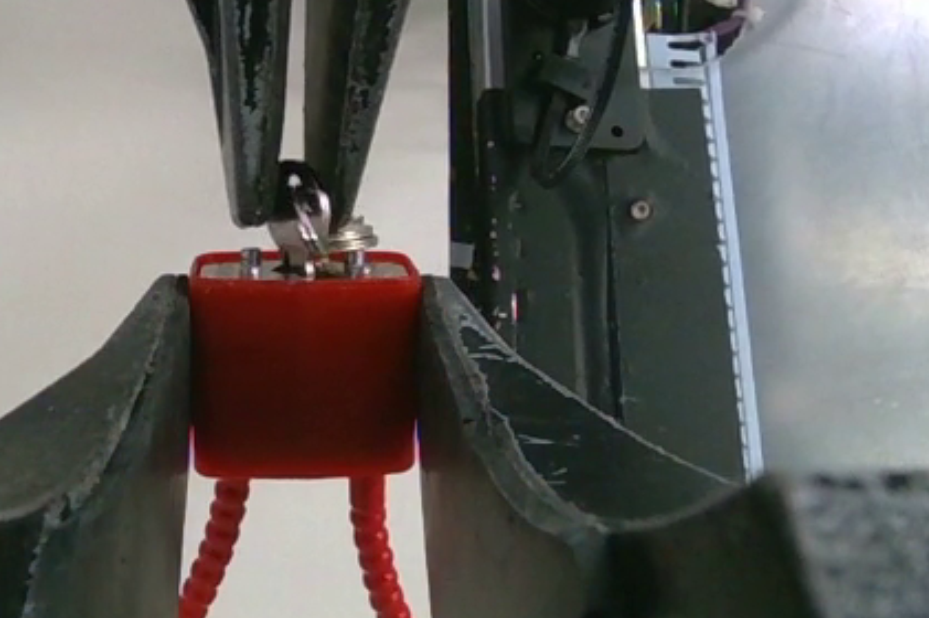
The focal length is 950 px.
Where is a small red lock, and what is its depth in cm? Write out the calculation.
Location: (303, 382)
Edges: (306, 279), (306, 477)
Apparent size = 477 - 279 = 198 px
Actual size: about 2.9 cm
Depth = focal length * actual size / apparent size = 950 * 2.9 / 198 = 13.9 cm
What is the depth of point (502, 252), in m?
0.471
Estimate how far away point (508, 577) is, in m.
0.072
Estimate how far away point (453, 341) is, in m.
0.113
